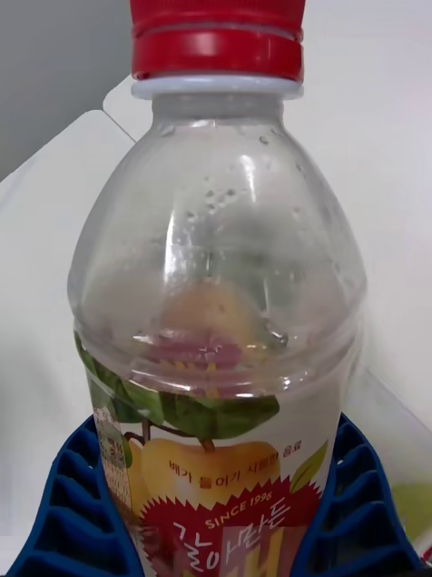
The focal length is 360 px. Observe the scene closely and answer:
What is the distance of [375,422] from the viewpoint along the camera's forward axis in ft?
1.391

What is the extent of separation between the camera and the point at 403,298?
0.461 metres

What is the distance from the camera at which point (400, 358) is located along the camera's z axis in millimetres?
438

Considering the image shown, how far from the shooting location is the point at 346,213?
517mm

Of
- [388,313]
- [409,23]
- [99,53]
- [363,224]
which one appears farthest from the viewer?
[99,53]

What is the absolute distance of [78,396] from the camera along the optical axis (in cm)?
51.3

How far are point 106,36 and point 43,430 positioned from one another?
71.2 cm

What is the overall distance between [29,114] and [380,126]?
657 millimetres

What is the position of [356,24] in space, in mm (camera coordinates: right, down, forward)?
(247, -465, 625)

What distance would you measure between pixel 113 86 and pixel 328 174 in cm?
50.5

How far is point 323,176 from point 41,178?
0.516m

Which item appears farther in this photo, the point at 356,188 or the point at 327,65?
the point at 327,65

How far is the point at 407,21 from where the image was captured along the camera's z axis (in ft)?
1.975

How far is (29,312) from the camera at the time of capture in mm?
579

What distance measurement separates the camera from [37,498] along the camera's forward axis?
0.467 meters

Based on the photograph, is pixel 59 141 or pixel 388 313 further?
pixel 59 141

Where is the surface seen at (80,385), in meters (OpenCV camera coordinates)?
(-0.199, 0.143, 0.519)

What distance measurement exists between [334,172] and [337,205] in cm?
6.0

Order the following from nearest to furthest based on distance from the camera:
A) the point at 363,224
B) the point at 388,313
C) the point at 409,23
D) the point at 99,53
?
the point at 388,313 → the point at 363,224 → the point at 409,23 → the point at 99,53

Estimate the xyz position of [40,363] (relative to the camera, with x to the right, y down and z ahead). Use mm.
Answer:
(-270, 114, 542)

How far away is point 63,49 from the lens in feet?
2.177

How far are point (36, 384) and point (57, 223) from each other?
282 millimetres

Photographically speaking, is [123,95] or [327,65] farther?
[123,95]
